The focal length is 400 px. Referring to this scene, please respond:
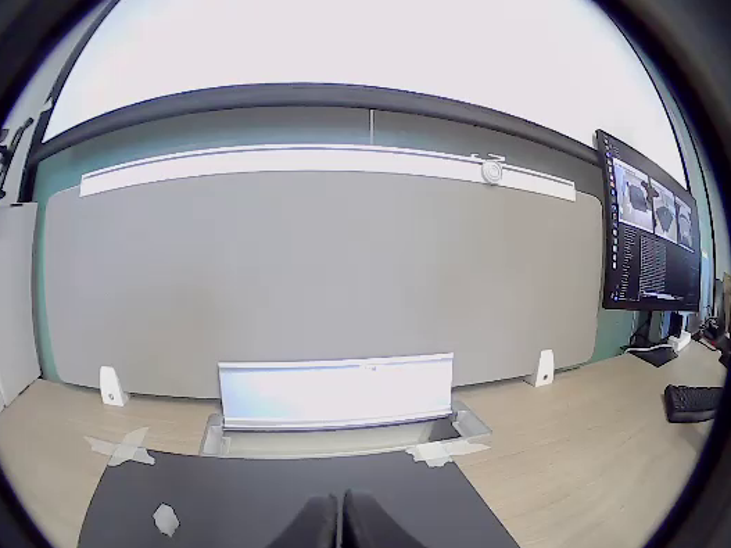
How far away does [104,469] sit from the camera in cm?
26.2

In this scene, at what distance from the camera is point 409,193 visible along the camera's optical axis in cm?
47.8

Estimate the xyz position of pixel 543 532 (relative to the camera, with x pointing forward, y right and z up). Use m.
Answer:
(0.217, 0.161, -0.220)

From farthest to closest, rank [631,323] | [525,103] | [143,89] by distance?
[631,323] → [525,103] → [143,89]

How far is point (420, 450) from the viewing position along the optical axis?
40.0 cm

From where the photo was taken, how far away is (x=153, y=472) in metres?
0.294

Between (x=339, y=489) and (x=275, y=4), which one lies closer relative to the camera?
(x=339, y=489)

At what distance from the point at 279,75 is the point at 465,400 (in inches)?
20.84

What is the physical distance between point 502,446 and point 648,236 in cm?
54.4

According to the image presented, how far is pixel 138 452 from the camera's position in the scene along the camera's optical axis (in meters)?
0.322

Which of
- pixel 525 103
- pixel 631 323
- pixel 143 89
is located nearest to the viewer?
pixel 143 89

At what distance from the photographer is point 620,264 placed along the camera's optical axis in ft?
1.792

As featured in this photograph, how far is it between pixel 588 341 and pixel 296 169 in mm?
569

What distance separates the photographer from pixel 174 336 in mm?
446

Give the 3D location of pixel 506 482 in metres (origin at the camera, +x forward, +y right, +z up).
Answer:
(0.316, 0.147, -0.208)

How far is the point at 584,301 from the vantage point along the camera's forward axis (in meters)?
0.568

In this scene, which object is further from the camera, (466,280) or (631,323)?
(631,323)

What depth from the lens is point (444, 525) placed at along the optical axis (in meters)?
0.261

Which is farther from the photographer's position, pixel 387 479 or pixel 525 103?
pixel 525 103

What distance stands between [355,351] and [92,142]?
0.538 meters

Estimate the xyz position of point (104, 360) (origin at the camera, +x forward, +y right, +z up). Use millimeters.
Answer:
(426, -375, -117)

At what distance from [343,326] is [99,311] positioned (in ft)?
1.148

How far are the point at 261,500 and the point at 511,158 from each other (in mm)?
544
